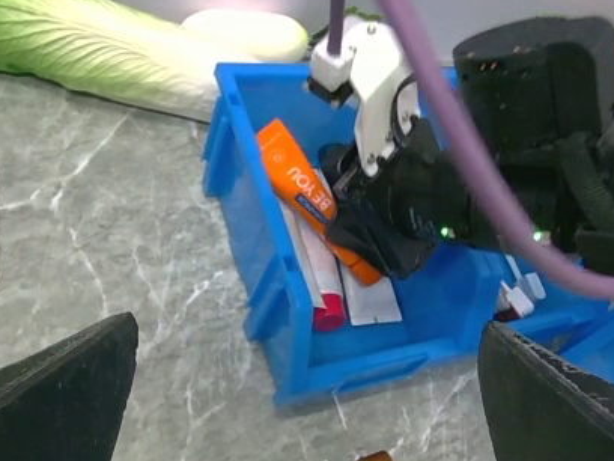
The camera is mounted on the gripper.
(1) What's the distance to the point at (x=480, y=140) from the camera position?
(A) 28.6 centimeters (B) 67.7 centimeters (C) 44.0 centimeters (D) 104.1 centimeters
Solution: A
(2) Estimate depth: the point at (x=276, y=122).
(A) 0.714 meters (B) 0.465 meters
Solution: B
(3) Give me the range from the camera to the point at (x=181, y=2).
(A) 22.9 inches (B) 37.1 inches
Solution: A
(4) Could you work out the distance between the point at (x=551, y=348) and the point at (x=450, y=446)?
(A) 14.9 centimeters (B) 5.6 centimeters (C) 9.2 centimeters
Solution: A
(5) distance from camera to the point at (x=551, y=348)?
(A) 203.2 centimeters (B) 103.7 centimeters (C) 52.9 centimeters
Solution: C
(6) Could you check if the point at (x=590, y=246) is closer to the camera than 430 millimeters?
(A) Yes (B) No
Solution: A
